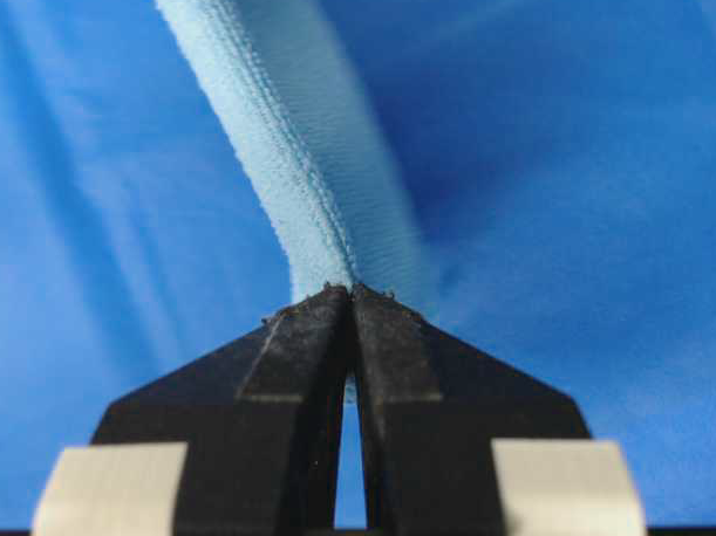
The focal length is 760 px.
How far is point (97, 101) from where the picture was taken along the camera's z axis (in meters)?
0.304

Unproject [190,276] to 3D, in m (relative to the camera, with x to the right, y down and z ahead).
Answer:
(-0.065, 0.003, 0.298)

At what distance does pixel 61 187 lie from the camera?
30.5 centimetres

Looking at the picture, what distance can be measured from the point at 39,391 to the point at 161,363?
51mm

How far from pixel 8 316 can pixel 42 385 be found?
3.1 centimetres

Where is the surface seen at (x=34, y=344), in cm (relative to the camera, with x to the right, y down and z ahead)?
(-12.9, 3.1, 30.3)

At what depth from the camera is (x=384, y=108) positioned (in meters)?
0.283

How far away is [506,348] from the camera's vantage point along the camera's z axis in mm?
280

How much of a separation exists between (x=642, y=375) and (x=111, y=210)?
211 mm

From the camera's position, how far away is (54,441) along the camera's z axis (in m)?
0.299

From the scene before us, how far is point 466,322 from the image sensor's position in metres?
0.280

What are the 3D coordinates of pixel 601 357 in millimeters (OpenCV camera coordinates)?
(88, 33, 275)

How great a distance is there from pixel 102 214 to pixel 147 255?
25 mm

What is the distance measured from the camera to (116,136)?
0.303 meters

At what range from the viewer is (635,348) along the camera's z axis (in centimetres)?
27.4

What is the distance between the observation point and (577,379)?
277 millimetres

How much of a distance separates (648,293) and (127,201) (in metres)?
0.201
